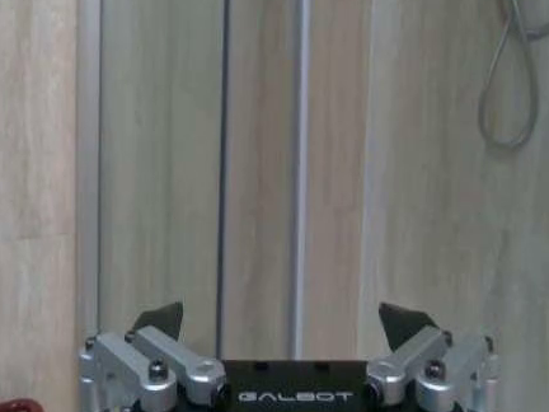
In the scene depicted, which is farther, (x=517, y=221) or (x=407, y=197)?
(x=407, y=197)

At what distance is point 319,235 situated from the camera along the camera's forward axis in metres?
1.15

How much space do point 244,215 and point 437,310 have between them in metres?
0.55

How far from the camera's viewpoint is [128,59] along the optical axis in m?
0.71

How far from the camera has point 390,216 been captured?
47.34 inches

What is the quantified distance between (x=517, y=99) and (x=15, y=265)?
3.465ft

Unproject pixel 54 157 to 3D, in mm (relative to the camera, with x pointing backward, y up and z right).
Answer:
(-672, 61, -364)

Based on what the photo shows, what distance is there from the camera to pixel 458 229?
107.0 cm

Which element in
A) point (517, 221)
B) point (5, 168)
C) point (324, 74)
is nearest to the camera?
point (5, 168)

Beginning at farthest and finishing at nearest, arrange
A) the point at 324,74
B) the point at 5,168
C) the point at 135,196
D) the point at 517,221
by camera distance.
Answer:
the point at 324,74
the point at 517,221
the point at 135,196
the point at 5,168

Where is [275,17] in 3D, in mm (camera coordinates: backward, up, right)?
(-991, 343, 2)

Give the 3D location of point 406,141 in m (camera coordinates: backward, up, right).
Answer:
(-1.166, 0.136, 0.368)

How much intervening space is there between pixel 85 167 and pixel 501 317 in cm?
94.2

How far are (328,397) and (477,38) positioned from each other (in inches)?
42.01

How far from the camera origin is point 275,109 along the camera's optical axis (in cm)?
101.6

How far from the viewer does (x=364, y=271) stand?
4.158 ft

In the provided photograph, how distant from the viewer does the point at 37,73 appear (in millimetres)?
644

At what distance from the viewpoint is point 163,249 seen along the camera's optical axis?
79.1 cm

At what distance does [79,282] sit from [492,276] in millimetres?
910

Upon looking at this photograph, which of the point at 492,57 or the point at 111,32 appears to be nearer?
the point at 111,32

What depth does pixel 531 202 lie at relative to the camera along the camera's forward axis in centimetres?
95.3

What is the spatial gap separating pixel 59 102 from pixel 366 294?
928mm

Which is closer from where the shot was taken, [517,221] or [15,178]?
[15,178]
